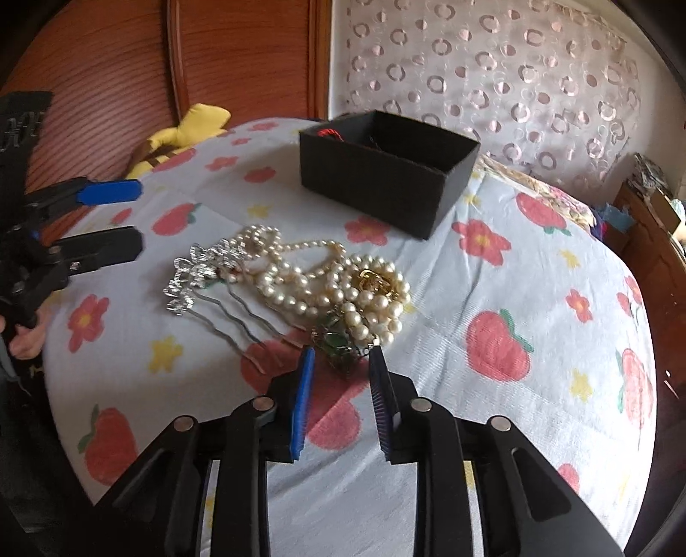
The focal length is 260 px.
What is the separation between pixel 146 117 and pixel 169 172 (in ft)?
1.94

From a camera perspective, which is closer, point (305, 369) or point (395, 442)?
point (395, 442)

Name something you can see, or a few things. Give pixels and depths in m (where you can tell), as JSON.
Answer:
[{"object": "silver comb", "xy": [202, 282], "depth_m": 0.157}, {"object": "red cord bracelet", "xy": [330, 133]}, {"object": "flowered bedspread", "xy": [536, 300], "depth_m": 0.158}]

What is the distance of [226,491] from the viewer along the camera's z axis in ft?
0.14

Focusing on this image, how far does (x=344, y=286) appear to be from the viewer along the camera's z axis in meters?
0.15

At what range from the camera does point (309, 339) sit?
0.14 m

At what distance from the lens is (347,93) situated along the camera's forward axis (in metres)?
1.79

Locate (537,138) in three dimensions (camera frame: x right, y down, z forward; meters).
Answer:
(1.380, -1.060, 1.245)

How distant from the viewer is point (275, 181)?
0.24 metres

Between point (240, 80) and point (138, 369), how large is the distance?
105.6 cm

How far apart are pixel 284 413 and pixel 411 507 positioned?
76 millimetres

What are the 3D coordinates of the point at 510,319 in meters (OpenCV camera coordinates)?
(0.111, 0.020, 0.148)

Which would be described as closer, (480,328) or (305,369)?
(305,369)

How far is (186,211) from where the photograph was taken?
21.3cm

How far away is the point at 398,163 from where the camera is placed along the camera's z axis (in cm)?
15.9

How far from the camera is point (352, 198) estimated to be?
20.5cm

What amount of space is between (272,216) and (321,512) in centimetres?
20.4

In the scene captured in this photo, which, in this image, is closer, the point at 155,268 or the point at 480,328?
the point at 480,328
